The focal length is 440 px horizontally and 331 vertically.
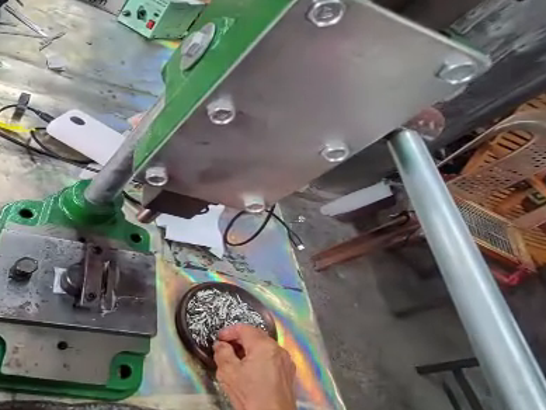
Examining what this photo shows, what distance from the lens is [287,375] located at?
0.39 meters

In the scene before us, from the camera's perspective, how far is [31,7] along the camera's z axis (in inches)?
26.91

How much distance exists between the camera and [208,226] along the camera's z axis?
0.56 meters

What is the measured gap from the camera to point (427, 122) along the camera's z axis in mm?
263

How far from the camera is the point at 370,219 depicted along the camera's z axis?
7.052ft

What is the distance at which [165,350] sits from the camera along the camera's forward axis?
424 millimetres

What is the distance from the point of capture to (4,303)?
0.984ft

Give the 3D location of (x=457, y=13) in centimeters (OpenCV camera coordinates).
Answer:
(5.3, -7.8, 15.4)

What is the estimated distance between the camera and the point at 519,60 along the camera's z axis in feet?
4.64

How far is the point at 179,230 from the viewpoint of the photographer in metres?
0.52

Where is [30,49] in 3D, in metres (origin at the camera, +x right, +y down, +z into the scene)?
(-0.374, -0.328, 0.606)

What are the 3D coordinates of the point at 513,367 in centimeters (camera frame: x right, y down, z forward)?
(7.5, 7.2, 18.3)
